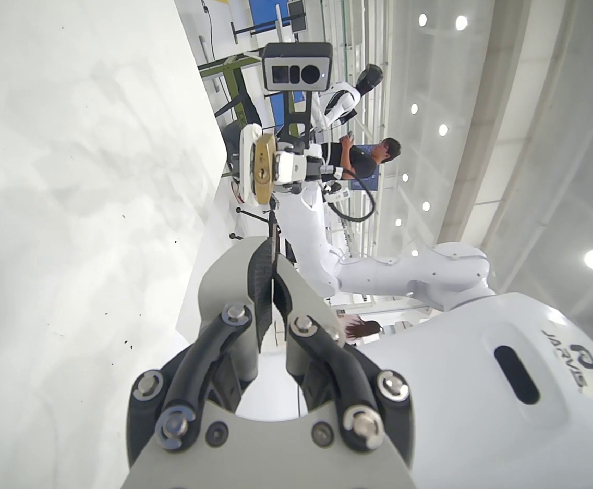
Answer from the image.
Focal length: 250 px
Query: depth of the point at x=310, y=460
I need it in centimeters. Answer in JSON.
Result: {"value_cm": 5.1}
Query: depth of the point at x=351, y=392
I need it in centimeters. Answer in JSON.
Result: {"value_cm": 6.6}
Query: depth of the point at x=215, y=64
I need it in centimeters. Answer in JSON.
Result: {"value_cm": 150.1}
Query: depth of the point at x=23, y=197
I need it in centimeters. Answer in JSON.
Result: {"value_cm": 14.8}
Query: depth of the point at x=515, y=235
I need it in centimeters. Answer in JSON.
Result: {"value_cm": 356.7}
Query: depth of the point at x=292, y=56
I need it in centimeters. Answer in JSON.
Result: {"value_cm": 23.6}
